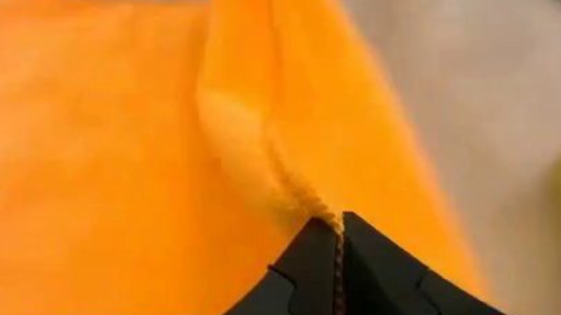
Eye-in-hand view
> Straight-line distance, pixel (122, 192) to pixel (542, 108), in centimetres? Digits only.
29.3
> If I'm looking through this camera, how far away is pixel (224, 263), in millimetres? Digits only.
191
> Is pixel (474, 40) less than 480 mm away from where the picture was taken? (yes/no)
yes
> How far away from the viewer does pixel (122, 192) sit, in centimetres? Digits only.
20.8
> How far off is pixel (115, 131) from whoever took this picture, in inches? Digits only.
9.1
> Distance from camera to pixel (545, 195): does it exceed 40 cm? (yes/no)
no
